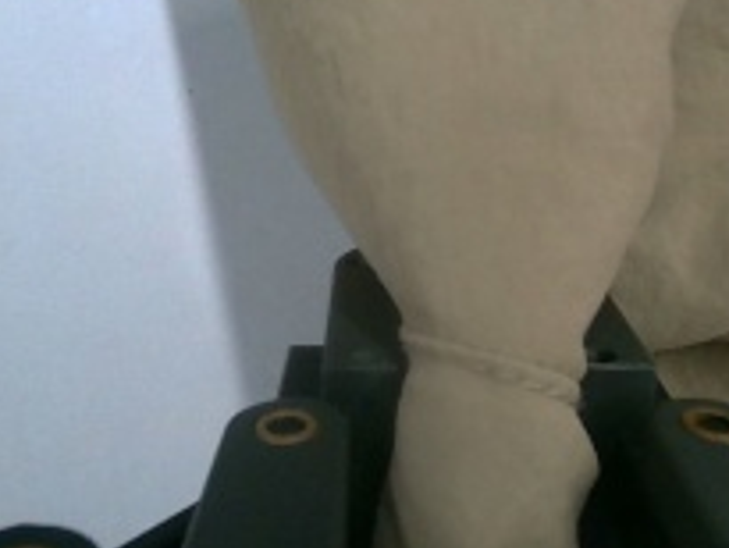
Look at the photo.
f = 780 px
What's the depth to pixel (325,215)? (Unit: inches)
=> 5.7 in, roughly.
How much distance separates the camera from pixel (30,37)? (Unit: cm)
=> Estimated at 15.9 cm.
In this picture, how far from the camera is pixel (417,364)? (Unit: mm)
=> I'd say 81 mm.
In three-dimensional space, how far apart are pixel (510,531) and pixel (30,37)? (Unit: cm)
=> I get 14.1 cm.
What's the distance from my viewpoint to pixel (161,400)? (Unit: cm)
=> Maybe 13.0 cm.
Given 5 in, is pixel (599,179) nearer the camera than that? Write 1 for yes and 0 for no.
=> 1
